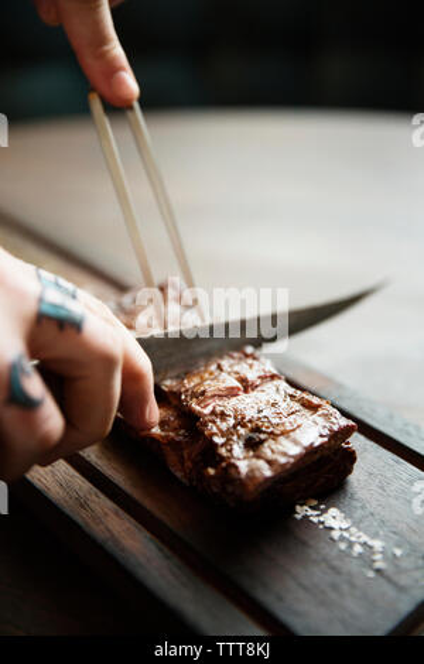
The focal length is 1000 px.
The sliced meat piece located at (249, 433) is approximately 8 cm in width.
Going straight from the sliced meat piece located at (249, 433) to the knife located at (236, 335) covers 10 cm.
The z-distance from the camera to the knife is 62 cm.
